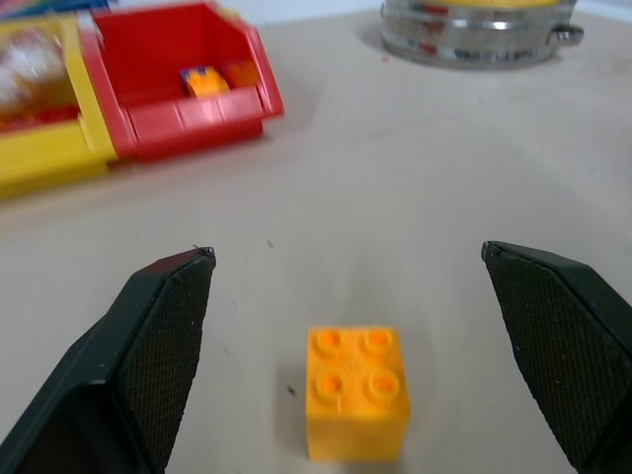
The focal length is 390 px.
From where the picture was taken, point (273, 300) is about 201 millimetres away.
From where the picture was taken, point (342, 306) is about 197 millimetres away.
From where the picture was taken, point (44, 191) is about 280 millimetres away.
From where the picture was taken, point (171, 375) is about 72 millimetres away.
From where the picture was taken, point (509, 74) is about 449 millimetres away.
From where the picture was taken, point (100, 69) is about 265 millimetres away.
